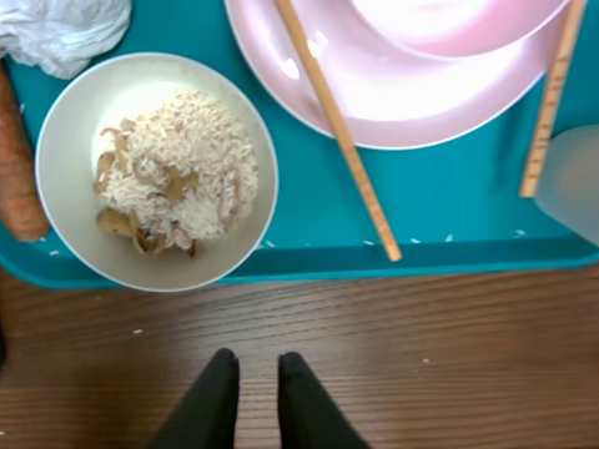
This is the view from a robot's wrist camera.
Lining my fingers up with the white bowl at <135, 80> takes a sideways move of 0.06 m left.
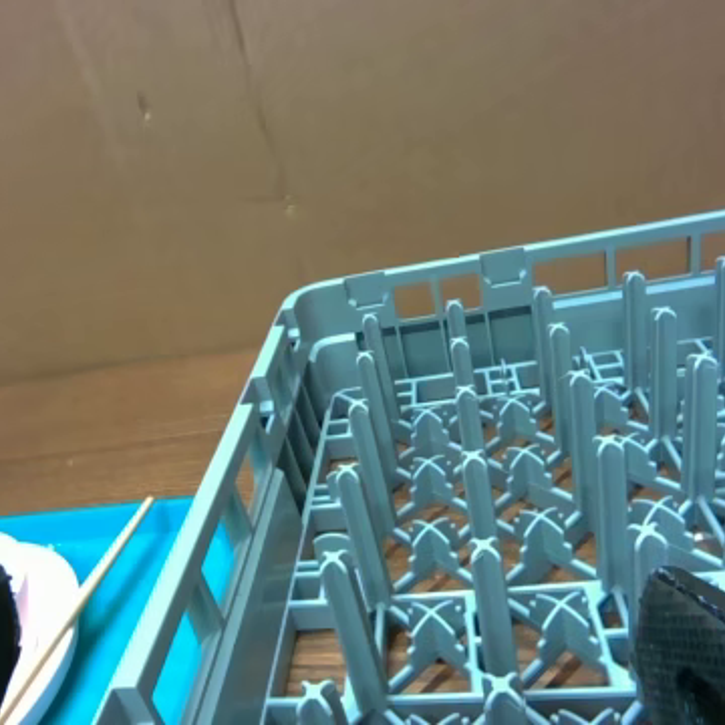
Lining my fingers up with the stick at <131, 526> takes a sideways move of 0.12 m left.
